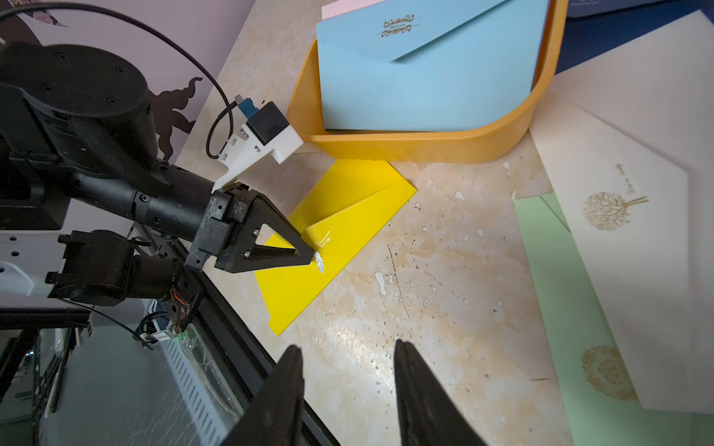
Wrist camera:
Compared with the yellow envelope at 363,191, the pale green envelope at 611,422 sits to the right in the photo.
Left/right direction to push the orange storage box at 474,146 to the yellow envelope at 363,191: left.
versus the pale green envelope at 611,422, the light blue envelope at 427,65 in camera depth: farther
The position of the light blue envelope at 427,65, relative to the orange storage box at 474,146 in the camera's left/right, up/down and forward/back directions, is 21 mm left, 80 mm up and 43 mm forward.
